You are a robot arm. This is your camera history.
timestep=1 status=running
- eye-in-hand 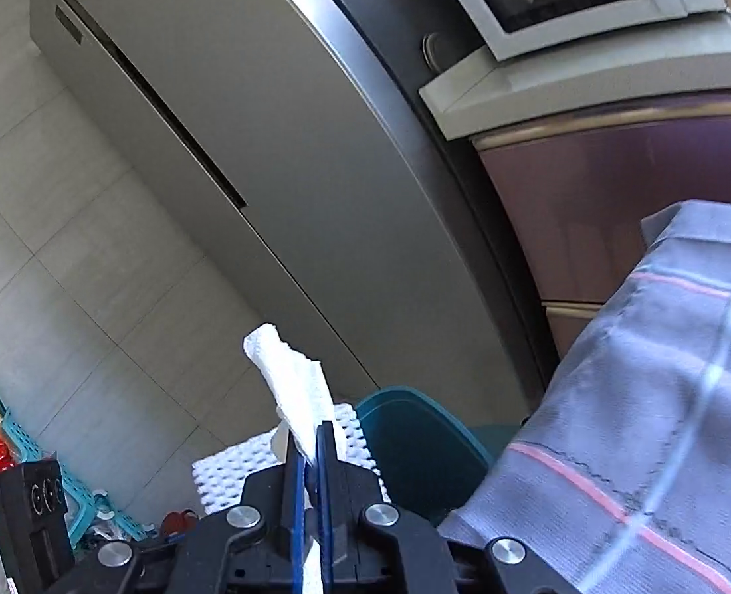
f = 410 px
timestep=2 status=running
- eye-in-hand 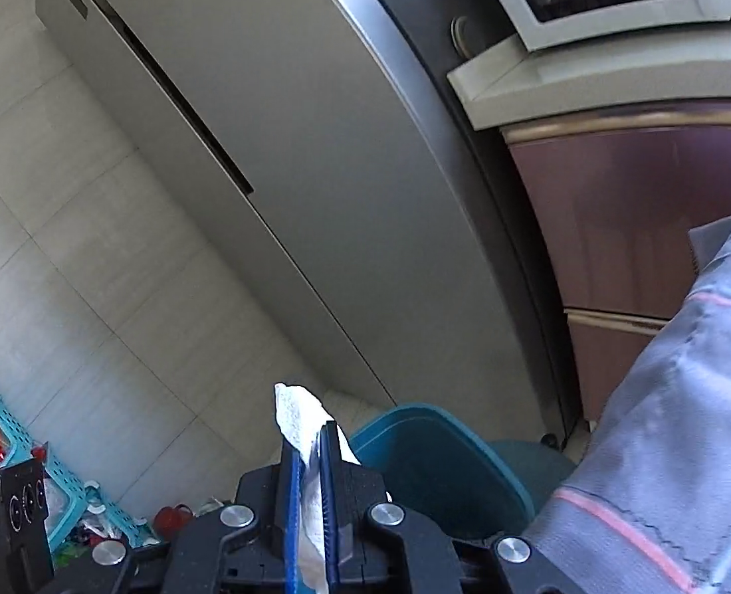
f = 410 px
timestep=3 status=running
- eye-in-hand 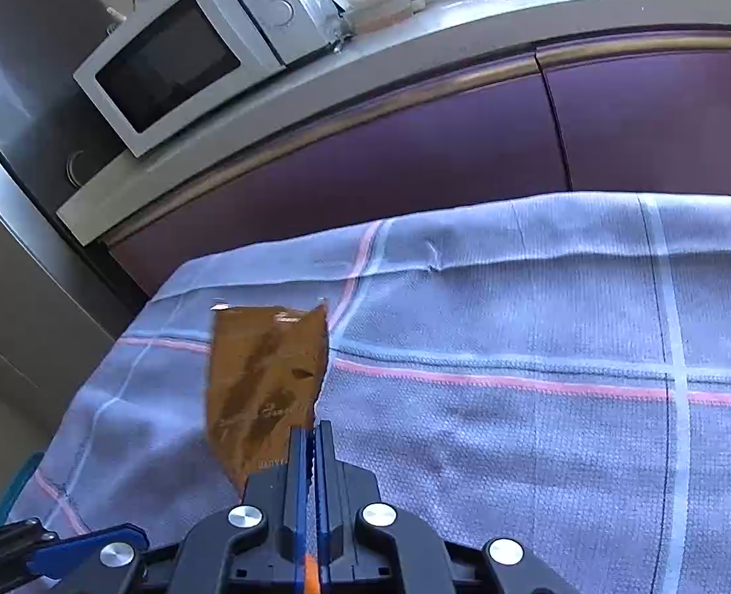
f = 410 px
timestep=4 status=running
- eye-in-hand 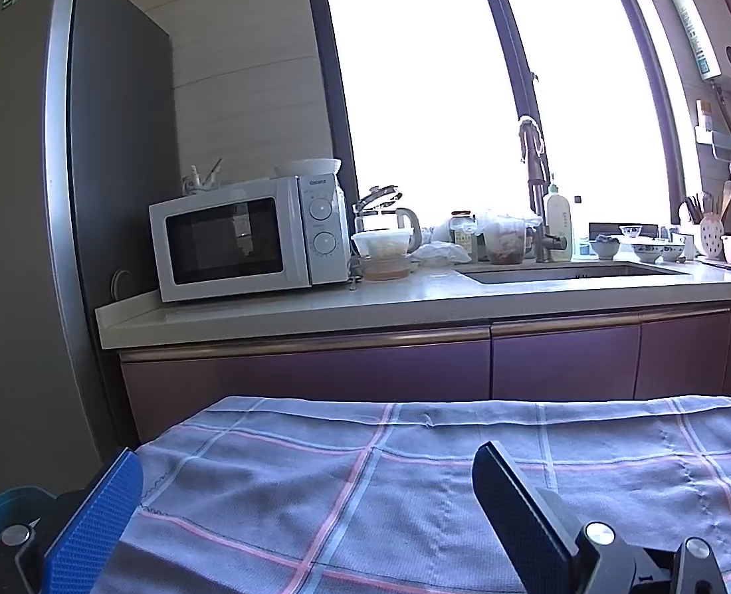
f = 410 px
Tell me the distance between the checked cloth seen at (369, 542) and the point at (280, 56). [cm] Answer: approx 137.3 centimeters
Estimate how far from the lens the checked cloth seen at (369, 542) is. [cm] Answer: The depth is 24.7 centimeters.
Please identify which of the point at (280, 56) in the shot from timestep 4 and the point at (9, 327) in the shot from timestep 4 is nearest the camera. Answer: The closer one is the point at (9, 327) in the shot from timestep 4.
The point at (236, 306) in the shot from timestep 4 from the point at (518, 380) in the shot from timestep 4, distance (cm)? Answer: Around 57.8 centimeters.
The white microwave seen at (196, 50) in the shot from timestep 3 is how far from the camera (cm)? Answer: Close to 57.0 centimeters.
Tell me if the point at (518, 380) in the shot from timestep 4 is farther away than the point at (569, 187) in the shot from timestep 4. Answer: No
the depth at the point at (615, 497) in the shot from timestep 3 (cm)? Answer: Looks like 10.4 centimeters.
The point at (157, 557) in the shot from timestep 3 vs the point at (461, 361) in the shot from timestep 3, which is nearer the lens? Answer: The point at (157, 557) in the shot from timestep 3, it seems.
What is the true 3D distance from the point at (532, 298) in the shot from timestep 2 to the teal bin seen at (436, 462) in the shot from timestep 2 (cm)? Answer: Around 41.9 centimeters.
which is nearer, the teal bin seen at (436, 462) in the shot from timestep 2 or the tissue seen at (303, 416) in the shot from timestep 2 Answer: The tissue is closer to the camera.
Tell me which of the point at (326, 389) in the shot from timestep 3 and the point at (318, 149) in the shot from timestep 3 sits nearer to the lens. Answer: That's the point at (326, 389) in the shot from timestep 3.
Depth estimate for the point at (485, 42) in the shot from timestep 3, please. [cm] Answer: Somewhere near 38.3 centimeters.
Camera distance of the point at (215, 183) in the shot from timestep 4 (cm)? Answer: Approximately 109.6 centimeters.
